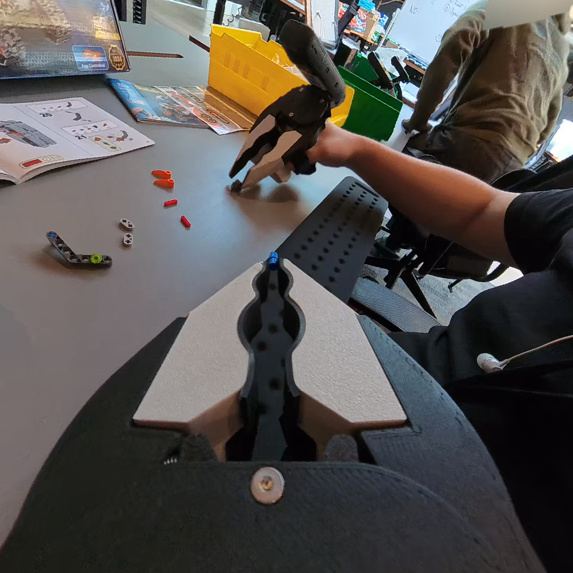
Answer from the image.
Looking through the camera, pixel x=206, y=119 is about 51 centimeters away.
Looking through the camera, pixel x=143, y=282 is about 24 centimeters away.
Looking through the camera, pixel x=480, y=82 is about 93 centimeters away.
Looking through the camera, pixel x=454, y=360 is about 28 centimeters away.
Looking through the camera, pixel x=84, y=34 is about 38 centimeters away.
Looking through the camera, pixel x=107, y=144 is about 35 centimeters away.
